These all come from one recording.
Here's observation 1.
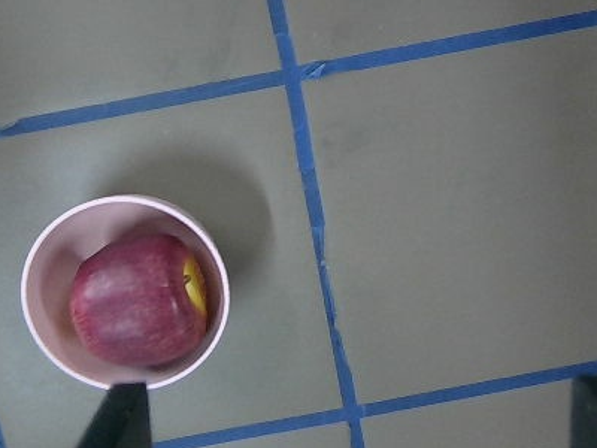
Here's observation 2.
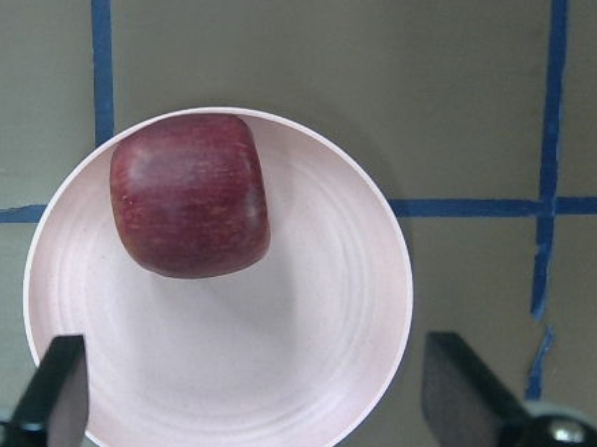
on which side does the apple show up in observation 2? Left.
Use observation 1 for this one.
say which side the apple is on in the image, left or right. Left.
